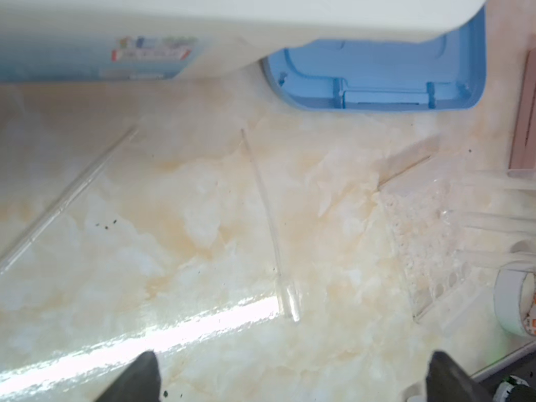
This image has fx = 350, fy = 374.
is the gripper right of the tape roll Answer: No.
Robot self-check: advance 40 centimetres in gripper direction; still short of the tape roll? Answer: No.
